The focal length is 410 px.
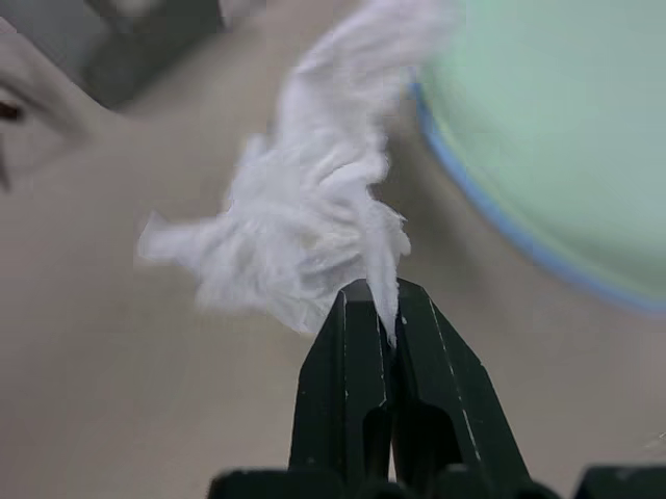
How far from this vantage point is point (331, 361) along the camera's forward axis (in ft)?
0.223

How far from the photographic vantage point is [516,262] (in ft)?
0.461

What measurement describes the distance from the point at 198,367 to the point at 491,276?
10.1 cm

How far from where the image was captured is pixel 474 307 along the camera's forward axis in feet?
0.445

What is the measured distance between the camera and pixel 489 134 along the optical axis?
0.149m

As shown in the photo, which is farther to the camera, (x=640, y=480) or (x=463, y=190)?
(x=463, y=190)

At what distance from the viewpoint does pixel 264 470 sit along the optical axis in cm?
5.3

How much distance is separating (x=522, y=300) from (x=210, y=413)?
0.355 ft

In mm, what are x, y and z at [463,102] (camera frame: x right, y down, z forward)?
(52, -55, 152)

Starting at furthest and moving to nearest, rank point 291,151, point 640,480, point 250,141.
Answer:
point 250,141 → point 291,151 → point 640,480

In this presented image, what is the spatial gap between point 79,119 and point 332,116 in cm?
9.4

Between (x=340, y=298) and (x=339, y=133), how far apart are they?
56 millimetres

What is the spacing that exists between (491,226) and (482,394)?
9.2 centimetres

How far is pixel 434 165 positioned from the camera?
0.486ft

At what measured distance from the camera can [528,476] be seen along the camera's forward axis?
0.054 metres

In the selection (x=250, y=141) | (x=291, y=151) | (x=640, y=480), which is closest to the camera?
(x=640, y=480)

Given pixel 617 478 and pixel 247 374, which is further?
pixel 247 374

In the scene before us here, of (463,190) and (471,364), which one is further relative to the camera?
(463,190)

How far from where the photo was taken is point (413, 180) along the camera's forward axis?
0.147m

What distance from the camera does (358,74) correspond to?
124 mm

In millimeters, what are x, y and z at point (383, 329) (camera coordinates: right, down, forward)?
(10, 15, 74)

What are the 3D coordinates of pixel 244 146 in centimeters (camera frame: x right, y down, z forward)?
(-2.9, -3.7, 14.4)
